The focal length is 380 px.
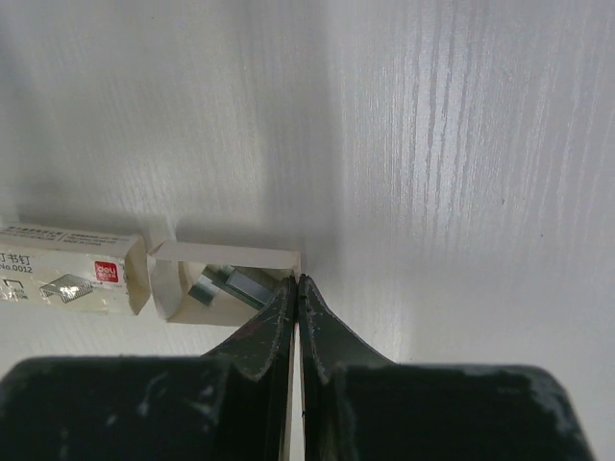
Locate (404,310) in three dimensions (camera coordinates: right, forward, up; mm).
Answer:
(41, 161, -33)

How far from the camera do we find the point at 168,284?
143 millimetres

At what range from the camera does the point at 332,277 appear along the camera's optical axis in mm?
155

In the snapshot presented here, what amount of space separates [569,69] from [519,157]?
29 millimetres

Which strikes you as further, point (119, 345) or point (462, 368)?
point (119, 345)

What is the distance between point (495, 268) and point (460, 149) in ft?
0.171

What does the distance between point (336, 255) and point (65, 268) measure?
0.104m

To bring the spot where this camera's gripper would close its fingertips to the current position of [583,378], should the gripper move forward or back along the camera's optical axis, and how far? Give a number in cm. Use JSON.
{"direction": "forward", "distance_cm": 2.3}

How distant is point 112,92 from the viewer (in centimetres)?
12.7

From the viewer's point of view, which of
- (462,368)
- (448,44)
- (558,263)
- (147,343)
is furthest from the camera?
(147,343)

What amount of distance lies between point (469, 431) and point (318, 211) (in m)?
0.115

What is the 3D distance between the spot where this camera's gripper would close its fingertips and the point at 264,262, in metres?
0.018

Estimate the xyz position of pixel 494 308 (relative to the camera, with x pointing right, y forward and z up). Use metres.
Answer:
(0.079, 0.157, -0.032)

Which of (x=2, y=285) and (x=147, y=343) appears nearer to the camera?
(x=2, y=285)

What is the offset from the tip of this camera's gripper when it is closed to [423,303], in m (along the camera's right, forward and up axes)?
(0.052, 0.009, -0.009)

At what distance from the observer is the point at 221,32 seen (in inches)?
4.58

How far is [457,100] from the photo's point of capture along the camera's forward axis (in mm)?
121

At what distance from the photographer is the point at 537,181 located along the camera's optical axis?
13.1cm

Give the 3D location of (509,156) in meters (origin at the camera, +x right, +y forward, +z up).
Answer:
(0.069, 0.128, 0.027)

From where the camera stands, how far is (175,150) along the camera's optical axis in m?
0.135

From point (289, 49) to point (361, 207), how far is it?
0.059 meters

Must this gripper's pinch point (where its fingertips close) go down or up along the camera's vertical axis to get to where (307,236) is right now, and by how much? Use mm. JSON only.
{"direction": "up", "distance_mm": 19}

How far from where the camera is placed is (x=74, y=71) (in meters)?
0.125

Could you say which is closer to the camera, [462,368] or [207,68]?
[462,368]

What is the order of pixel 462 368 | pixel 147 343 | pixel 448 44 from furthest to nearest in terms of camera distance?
pixel 147 343 → pixel 448 44 → pixel 462 368

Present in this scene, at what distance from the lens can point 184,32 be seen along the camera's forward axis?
117 mm

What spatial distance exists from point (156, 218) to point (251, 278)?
0.147 feet
